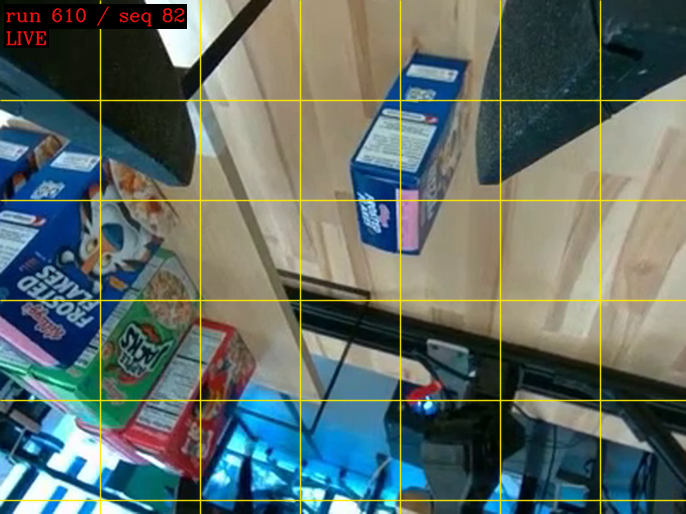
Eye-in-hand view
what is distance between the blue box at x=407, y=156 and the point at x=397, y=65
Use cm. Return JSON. {"value_cm": 11.4}
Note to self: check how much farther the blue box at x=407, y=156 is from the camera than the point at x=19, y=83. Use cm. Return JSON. {"value_cm": 25.2}
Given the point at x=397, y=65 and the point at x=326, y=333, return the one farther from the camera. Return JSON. {"value": "point at x=326, y=333"}
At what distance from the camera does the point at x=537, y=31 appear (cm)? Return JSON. {"value_cm": 7.3}
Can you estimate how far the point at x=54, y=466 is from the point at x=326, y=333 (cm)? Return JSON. {"value_cm": 454.6}
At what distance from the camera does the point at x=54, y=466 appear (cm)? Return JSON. {"value_cm": 442.6}
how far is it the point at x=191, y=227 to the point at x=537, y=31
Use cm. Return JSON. {"value_cm": 34.9}
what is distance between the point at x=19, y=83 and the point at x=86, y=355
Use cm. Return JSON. {"value_cm": 35.7}
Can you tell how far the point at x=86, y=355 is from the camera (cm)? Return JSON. {"value_cm": 38.7}
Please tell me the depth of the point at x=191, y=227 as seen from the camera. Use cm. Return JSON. {"value_cm": 39.6}
